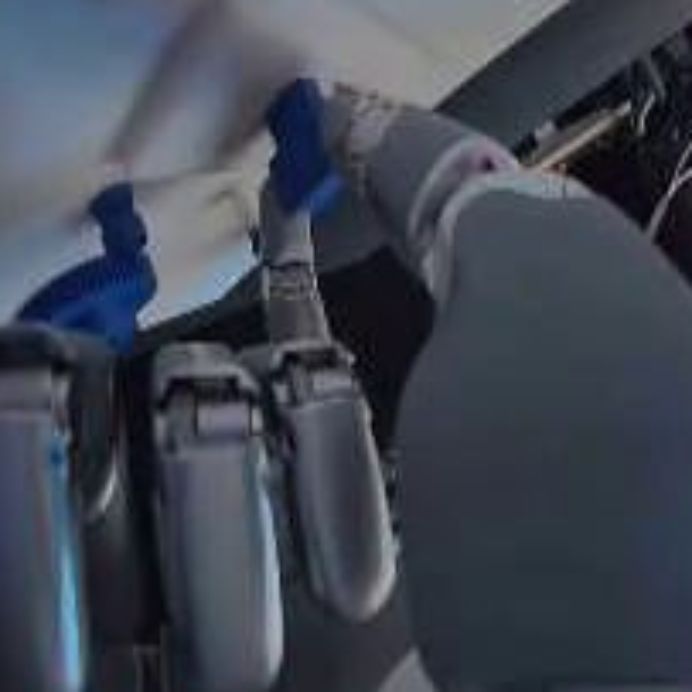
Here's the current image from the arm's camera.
### distance from camera to the spot at pixel (243,86)?
A. 74 millimetres
B. 174 millimetres
C. 113 millimetres
D. 267 millimetres
C. 113 millimetres

### As seen in the photo, which lies farther from the camera: the spot at pixel (305,52) or the spot at pixel (46,257)?
A. the spot at pixel (46,257)
B. the spot at pixel (305,52)
A. the spot at pixel (46,257)

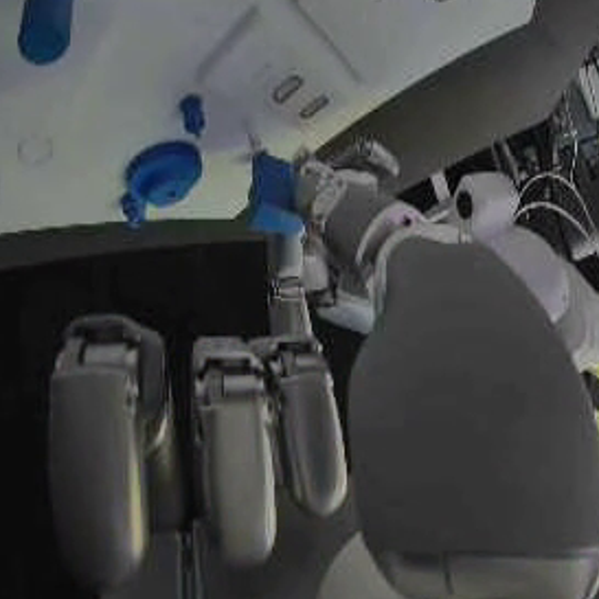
### distance from camera to the spot at pixel (569,29)?
A. 375 millimetres
B. 798 millimetres
C. 1698 millimetres
D. 177 millimetres
D. 177 millimetres

### As seen in the photo, which lies farther from the camera: the spot at pixel (235,20) or the spot at pixel (545,55)?
A. the spot at pixel (235,20)
B. the spot at pixel (545,55)
B. the spot at pixel (545,55)

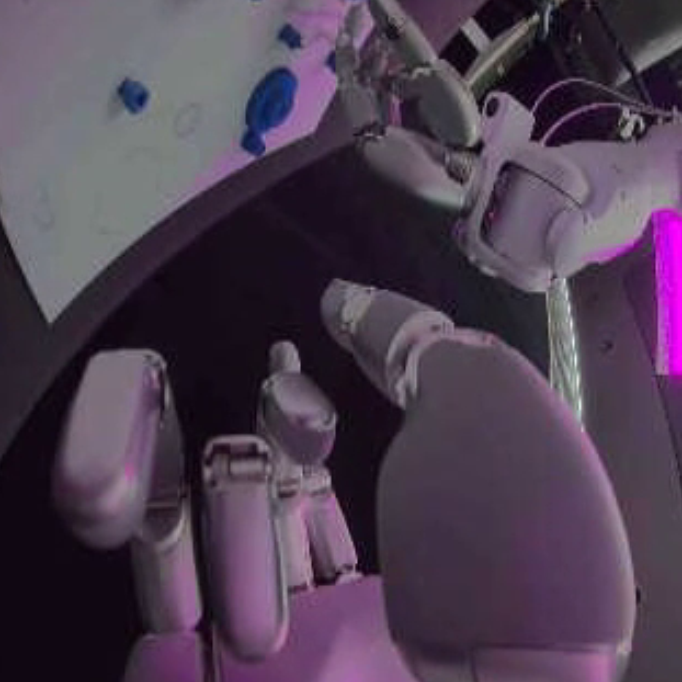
### distance from camera to the spot at pixel (222,130)?
A. 249 millimetres
B. 385 millimetres
A. 249 millimetres

### As seen in the photo, which lies farther from the camera: the spot at pixel (235,194) or the spot at pixel (134,268)?
A. the spot at pixel (235,194)
B. the spot at pixel (134,268)
A. the spot at pixel (235,194)

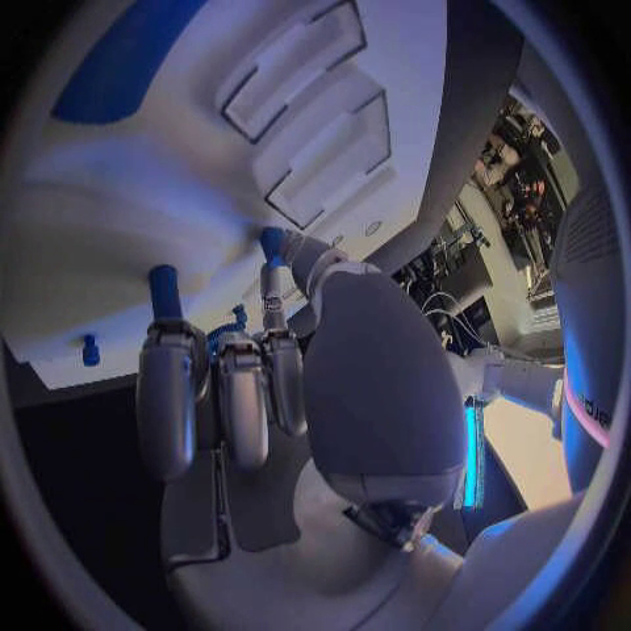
### distance from camera to the spot at pixel (350,167)?
A. 89 millimetres
B. 163 millimetres
A. 89 millimetres

### As seen in the photo, which lies farther from the camera: the spot at pixel (217,254) or the spot at pixel (398,226)?
A. the spot at pixel (217,254)
B. the spot at pixel (398,226)
B. the spot at pixel (398,226)

